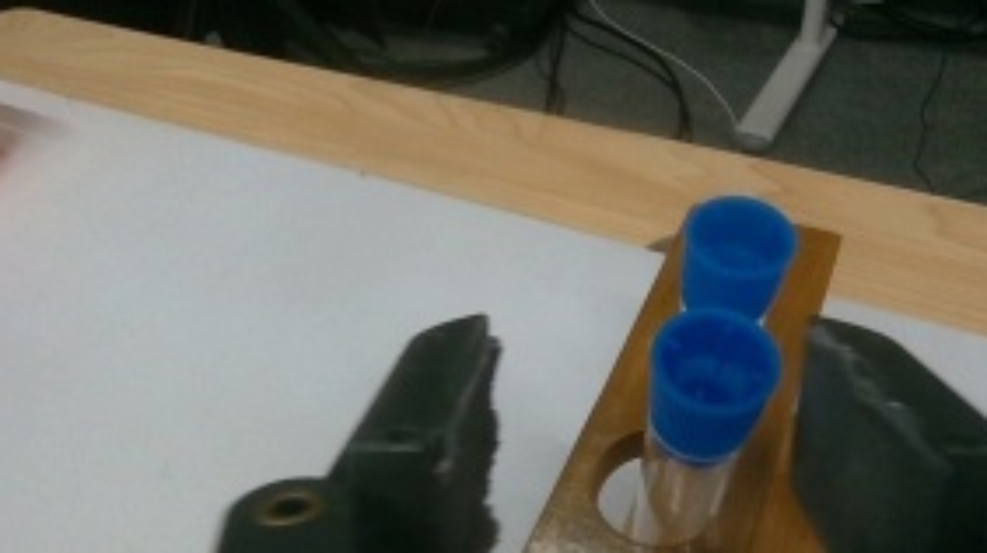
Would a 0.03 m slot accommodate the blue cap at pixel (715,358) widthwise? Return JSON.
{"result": true}
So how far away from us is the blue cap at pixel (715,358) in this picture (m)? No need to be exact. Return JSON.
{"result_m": 0.10}
